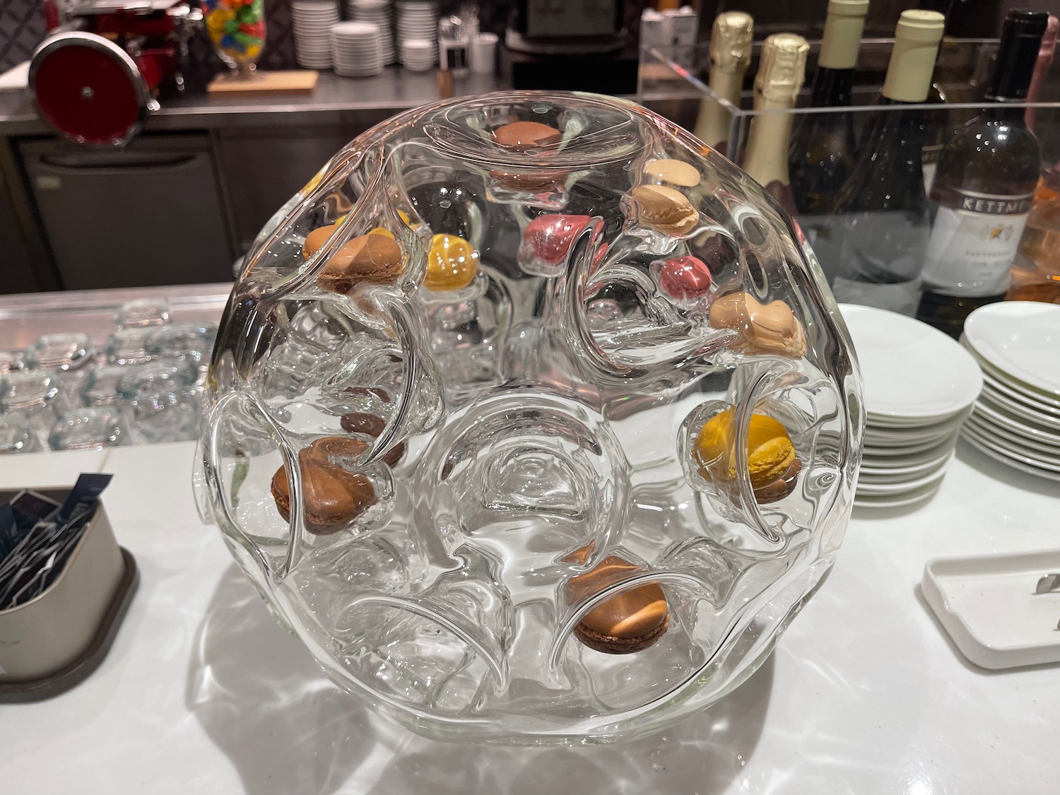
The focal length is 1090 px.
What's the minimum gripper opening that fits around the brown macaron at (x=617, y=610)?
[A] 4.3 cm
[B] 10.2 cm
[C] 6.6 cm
[A] 4.3 cm
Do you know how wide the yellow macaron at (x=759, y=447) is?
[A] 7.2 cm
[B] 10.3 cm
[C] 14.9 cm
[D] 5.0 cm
[D] 5.0 cm
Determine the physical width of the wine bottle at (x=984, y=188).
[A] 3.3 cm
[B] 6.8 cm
[B] 6.8 cm
